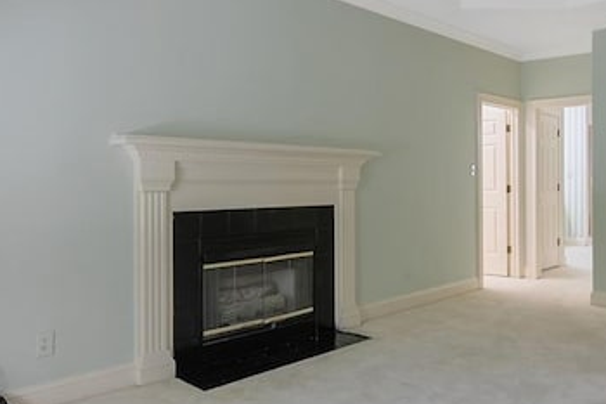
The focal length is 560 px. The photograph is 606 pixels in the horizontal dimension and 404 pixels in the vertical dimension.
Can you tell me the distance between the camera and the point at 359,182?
4506 mm

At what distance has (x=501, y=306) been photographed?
16.1ft

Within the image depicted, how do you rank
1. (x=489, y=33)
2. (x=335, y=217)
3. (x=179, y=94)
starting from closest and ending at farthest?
(x=179, y=94)
(x=335, y=217)
(x=489, y=33)

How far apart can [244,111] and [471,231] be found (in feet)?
9.54

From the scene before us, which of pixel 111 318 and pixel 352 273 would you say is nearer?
pixel 111 318

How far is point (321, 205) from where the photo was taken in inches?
166

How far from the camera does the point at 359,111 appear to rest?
4.50 meters

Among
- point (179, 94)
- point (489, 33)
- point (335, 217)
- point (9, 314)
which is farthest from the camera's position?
point (489, 33)

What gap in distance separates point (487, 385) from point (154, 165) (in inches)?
87.5

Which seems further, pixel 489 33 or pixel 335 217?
pixel 489 33

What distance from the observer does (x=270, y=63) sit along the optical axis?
3924mm

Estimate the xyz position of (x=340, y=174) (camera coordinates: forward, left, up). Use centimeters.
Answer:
(428, -30, 21)

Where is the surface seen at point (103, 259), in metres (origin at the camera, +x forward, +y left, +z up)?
(3.21, 1.06, -0.31)

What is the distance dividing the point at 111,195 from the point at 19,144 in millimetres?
498

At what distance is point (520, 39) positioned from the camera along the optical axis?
5.46m

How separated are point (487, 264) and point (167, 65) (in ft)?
15.2

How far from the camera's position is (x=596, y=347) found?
3.60 metres

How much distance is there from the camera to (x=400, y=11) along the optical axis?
470 cm

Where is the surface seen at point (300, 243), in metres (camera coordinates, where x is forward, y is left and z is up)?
(4.11, 0.00, -0.30)

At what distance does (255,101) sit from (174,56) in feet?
2.03

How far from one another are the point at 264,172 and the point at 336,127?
0.83 m

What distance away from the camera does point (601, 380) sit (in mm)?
2980

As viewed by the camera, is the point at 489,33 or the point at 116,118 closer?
the point at 116,118
